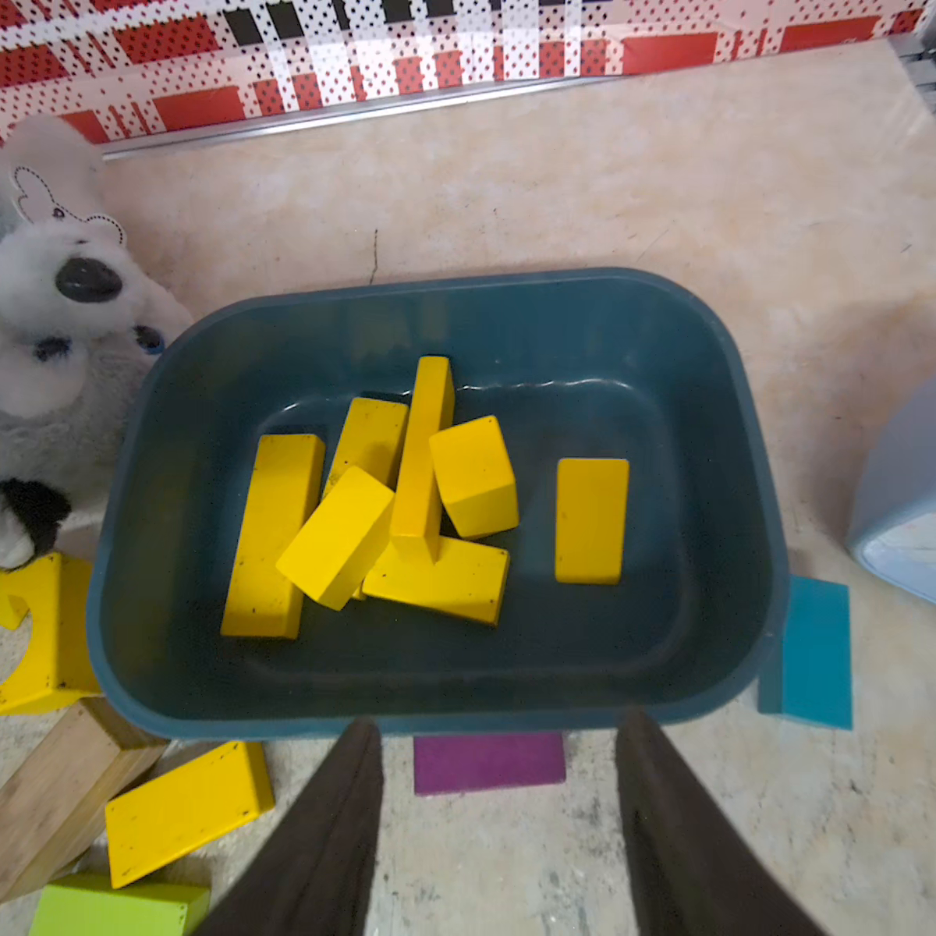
Name the object, the dark blue bin near (600, 362) or the yellow brick near (590, 479), that is farther from the gripper's fingertips.
Answer: The dark blue bin
Find the yellow block near (210, 797) in the image. Is the yellow brick near (590, 479) to the right or left of it?
Answer: Right
Looking across the image horizontally, which side of the gripper fingers is the bare-wood block near (38, 824) on?
Answer: Left
In image coordinates, must the yellow block near (210, 797) move up or down to reach the yellow brick near (590, 479)?
Answer: Up
When the bare-wood block near (38, 824) is moved to the dark blue bin near (600, 362), is the motion up or down in the image?
Answer: Up
